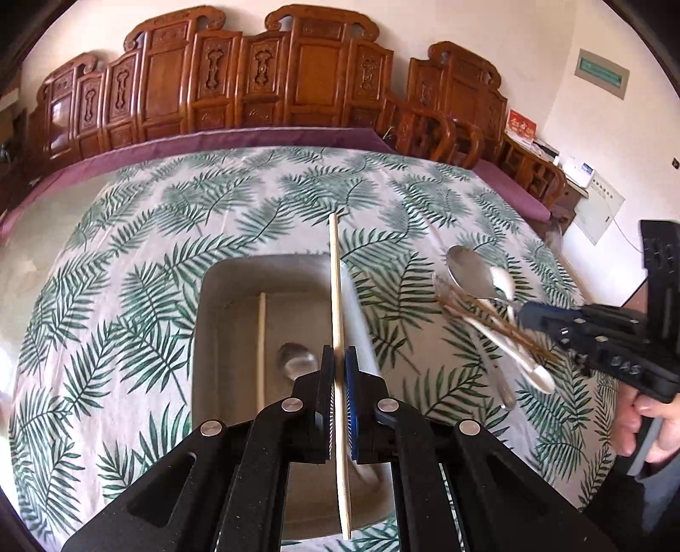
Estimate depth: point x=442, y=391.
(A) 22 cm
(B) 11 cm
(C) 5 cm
(A) 22 cm
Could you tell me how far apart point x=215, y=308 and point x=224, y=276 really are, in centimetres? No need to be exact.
3 cm
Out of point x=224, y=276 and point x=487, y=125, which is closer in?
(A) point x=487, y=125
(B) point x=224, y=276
(B) point x=224, y=276
